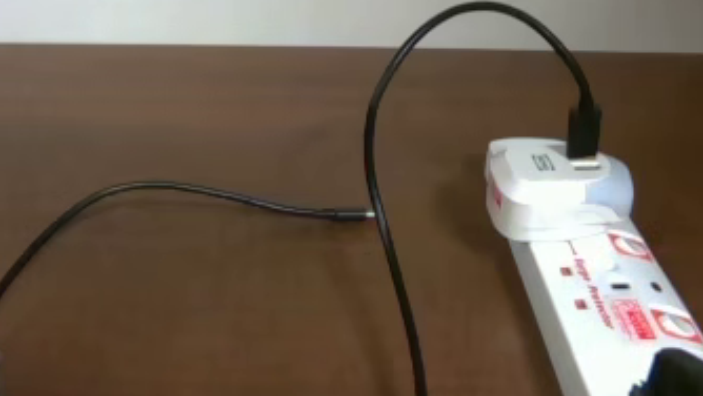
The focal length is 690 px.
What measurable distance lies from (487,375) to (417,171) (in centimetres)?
16.6

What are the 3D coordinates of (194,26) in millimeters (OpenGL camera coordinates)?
(-141, 154, -597)

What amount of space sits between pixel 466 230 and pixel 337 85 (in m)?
0.200

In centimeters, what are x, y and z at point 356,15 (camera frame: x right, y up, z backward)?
(0.4, 16.4, -60.2)

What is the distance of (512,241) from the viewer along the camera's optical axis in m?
0.369

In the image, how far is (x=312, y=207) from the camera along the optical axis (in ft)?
1.367

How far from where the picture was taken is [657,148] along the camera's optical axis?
1.628ft

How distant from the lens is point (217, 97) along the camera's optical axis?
524 mm

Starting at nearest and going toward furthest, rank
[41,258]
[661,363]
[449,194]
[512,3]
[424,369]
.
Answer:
[661,363] → [424,369] → [41,258] → [449,194] → [512,3]

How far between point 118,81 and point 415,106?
240mm

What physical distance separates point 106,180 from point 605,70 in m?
0.430

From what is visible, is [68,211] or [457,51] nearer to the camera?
[68,211]

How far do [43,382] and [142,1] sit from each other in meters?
0.380

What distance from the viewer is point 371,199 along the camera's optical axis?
1.374 feet

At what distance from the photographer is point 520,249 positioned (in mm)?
362

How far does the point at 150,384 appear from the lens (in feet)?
1.001

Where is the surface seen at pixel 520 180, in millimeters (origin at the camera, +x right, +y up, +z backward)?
(85, 10, -349)

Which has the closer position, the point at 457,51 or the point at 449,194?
the point at 449,194

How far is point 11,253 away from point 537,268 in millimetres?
278

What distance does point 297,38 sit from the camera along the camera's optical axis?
61.0cm

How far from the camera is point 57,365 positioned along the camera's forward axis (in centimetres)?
31.1

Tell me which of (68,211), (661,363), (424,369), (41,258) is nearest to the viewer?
(661,363)

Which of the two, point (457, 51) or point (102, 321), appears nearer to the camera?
point (102, 321)
